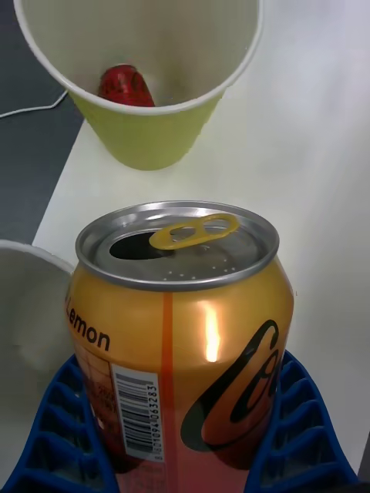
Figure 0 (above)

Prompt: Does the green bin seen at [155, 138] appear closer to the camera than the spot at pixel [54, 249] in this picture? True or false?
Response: true

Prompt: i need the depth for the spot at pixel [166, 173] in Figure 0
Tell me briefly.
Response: 19.1 inches from the camera.

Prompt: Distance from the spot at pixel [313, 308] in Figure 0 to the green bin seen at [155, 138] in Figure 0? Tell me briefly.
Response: Approximately 14.5 inches.

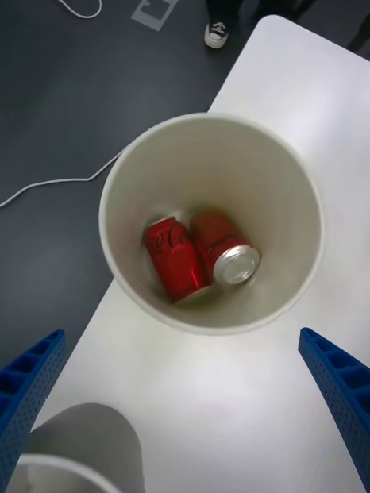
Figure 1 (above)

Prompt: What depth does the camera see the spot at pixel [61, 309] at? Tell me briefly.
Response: 49.0 inches from the camera.

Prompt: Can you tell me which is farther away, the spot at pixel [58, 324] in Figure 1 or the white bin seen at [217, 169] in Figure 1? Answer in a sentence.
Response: It's the spot at pixel [58, 324] in Figure 1.

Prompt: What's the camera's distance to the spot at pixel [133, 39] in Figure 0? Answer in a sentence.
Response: I'd estimate 15.5 inches.

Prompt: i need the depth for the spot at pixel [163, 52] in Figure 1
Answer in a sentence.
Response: That's 58.5 inches.

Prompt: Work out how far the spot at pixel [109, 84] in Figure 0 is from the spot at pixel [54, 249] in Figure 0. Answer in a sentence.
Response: The distance is about 9.7 inches.

